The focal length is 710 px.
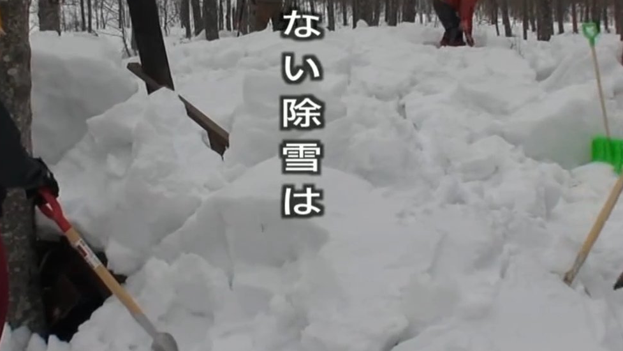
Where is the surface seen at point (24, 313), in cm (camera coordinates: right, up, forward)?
(-150, -72, 368)

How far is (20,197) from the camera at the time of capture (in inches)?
146

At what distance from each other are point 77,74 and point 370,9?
1189cm

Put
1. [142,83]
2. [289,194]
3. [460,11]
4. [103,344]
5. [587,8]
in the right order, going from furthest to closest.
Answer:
[587,8] > [460,11] > [142,83] > [289,194] > [103,344]

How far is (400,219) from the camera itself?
166 inches

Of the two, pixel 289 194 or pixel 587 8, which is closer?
pixel 289 194

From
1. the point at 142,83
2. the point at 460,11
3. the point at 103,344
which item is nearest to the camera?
the point at 103,344

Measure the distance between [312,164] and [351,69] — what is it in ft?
11.8

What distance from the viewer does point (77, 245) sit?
10.7ft

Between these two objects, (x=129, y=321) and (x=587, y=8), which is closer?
(x=129, y=321)

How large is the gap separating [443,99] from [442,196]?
262 centimetres

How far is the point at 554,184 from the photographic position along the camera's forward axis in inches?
214

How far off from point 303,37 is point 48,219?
126 inches

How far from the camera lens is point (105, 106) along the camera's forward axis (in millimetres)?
4796

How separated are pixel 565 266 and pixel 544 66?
4.87 meters

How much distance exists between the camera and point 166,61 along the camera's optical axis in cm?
588

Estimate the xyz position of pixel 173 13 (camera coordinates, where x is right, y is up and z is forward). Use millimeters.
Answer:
(-8528, 10044, 43277)

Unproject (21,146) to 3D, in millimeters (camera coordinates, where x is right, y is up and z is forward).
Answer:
(-1151, 115, 2766)

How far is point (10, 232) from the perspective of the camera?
3704mm

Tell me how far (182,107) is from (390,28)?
7202 millimetres

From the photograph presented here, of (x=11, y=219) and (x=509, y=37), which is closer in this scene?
(x=11, y=219)

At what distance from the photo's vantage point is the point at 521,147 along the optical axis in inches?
244

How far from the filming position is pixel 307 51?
7820 millimetres
